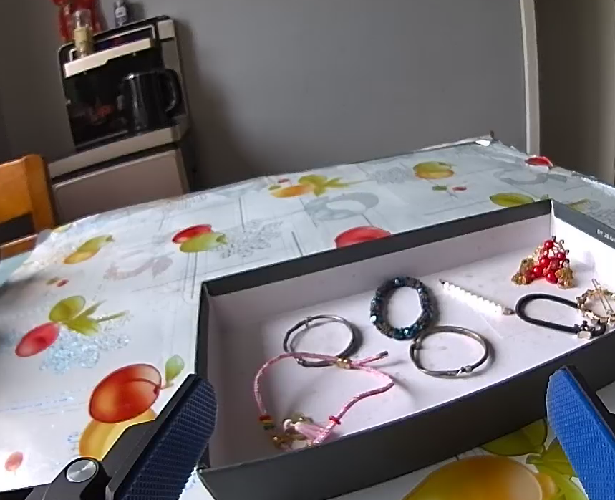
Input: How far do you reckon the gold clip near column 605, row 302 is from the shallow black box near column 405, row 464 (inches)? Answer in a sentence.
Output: distance from the gold clip near column 605, row 302 to the shallow black box near column 405, row 464 is roughly 6.9 in
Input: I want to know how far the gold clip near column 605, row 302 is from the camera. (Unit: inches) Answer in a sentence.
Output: The distance from the camera to the gold clip near column 605, row 302 is 9.4 in.
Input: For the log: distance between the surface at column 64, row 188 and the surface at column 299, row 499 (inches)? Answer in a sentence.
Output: Measured in 3D, the distance from the surface at column 64, row 188 to the surface at column 299, row 499 is 44.6 in.
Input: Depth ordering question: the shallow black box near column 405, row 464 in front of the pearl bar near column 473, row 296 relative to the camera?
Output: Yes.
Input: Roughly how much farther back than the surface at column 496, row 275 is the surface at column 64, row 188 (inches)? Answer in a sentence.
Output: Along the depth axis, the surface at column 64, row 188 lies beyond the surface at column 496, row 275 by 29.2 in.
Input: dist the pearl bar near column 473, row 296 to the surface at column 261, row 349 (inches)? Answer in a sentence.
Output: The real-world distance between the pearl bar near column 473, row 296 and the surface at column 261, row 349 is approximately 5.8 in.
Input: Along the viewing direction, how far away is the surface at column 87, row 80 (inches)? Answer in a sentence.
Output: The surface at column 87, row 80 is at a depth of 47.4 in.
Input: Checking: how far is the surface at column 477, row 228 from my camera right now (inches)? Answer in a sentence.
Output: Measured from the camera, the surface at column 477, row 228 is 12.9 in away.
